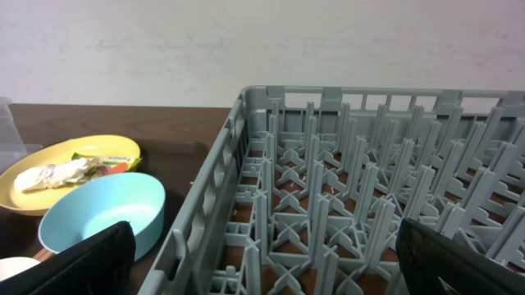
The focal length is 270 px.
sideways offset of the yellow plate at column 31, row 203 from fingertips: 12 inches to the left.
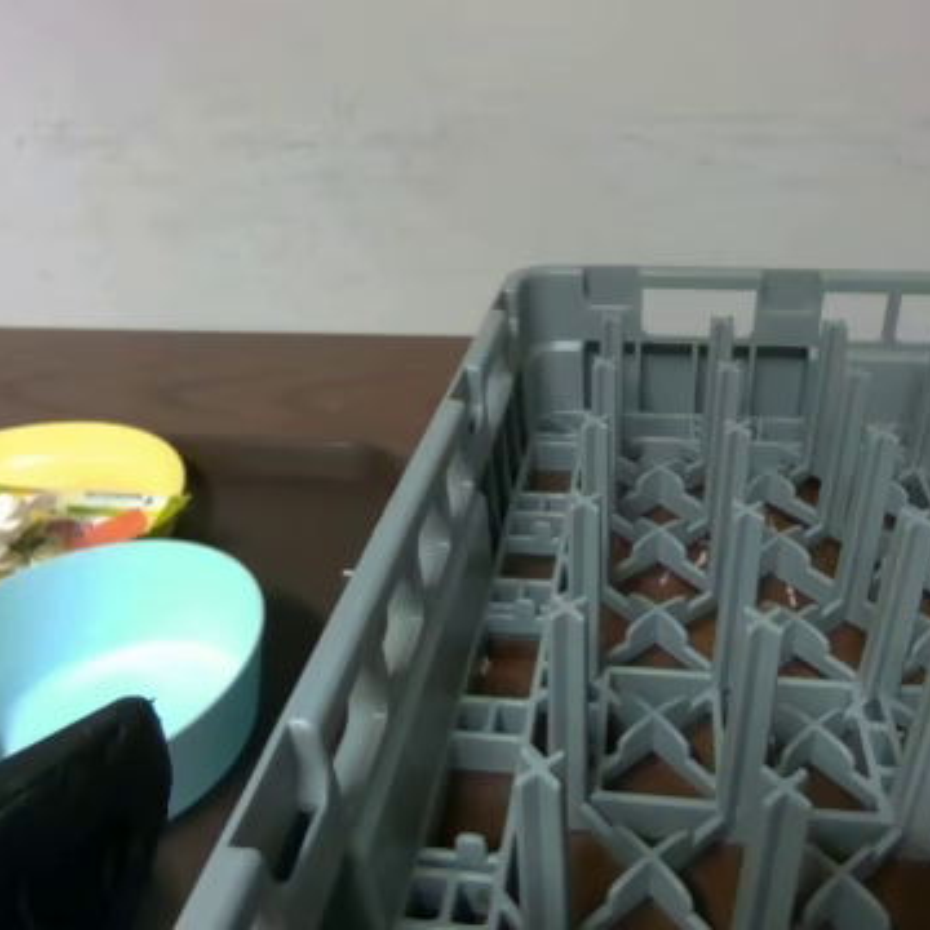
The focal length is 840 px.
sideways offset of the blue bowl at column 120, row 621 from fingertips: 7 inches to the left.
